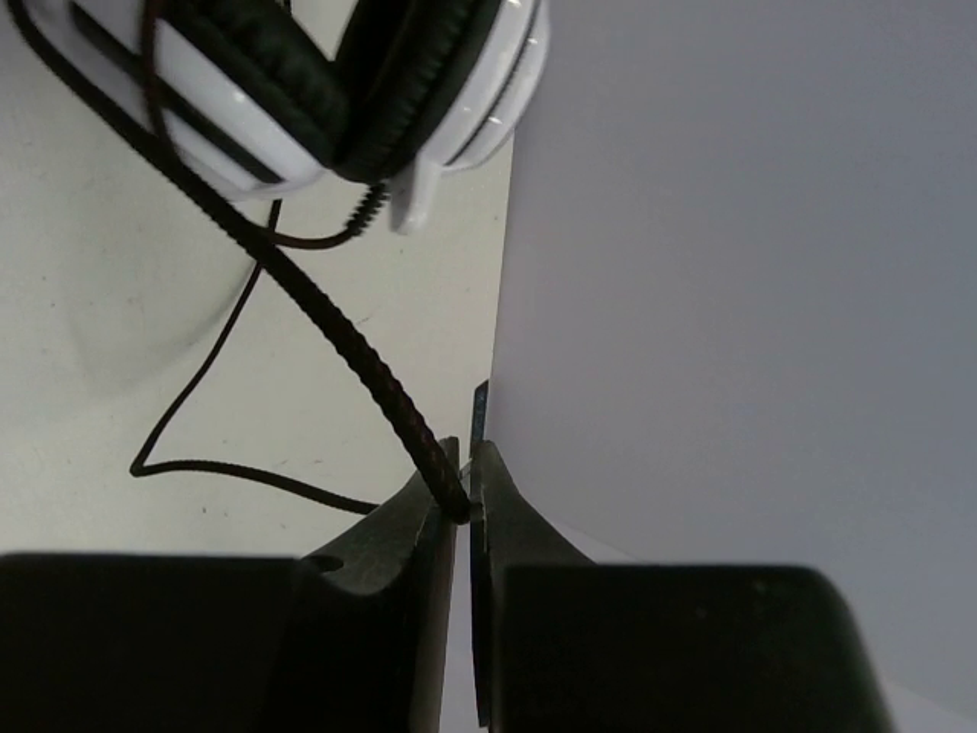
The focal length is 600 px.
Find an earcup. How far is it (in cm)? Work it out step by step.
Location: (408, 54)
Edges: (337, 53), (453, 101)
Size in pixels = √((453 − 337)² + (101 − 53)²) = 126 px
True size ≈ 3.8 cm
Depth = focal length × true size / size in pixels = 600 × 3.8 / 126 = 18.1 cm
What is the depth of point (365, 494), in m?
0.598
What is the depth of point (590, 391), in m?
0.699
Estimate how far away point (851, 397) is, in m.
0.547
